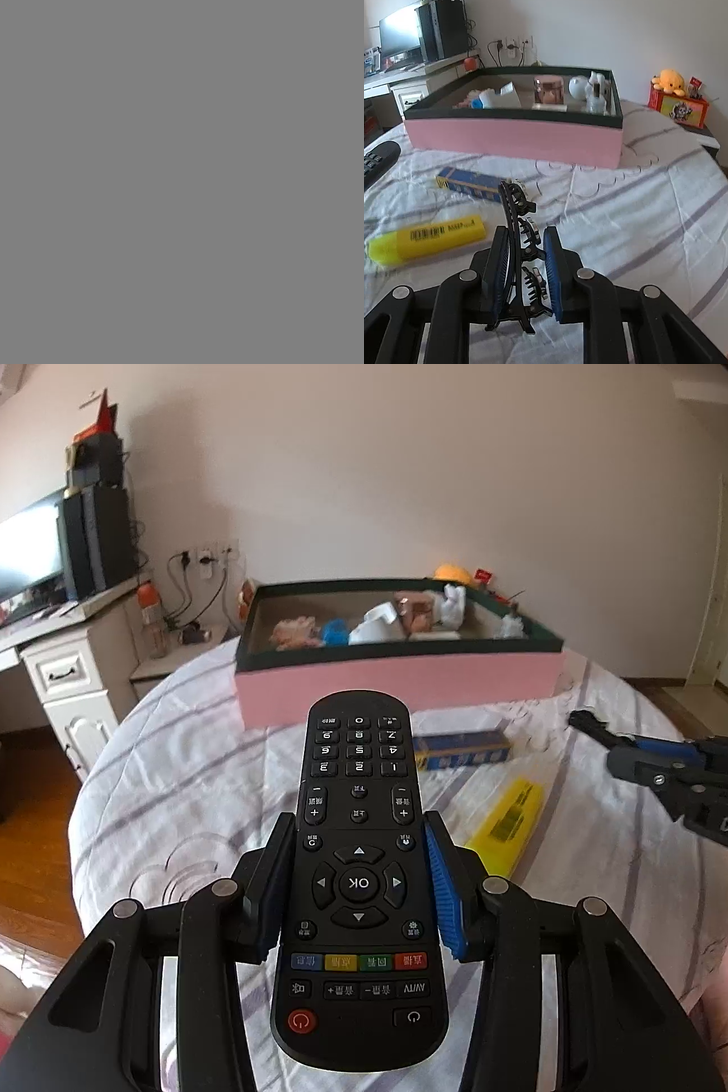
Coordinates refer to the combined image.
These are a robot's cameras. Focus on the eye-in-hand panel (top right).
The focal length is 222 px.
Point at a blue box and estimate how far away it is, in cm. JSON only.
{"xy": [471, 183], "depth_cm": 20.3}
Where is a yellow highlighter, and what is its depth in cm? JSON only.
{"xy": [428, 241], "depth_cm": 15.3}
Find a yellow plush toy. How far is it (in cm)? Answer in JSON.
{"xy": [670, 81], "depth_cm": 85.9}
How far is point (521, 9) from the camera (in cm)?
103.0
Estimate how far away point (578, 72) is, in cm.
37.4
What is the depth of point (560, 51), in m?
1.14
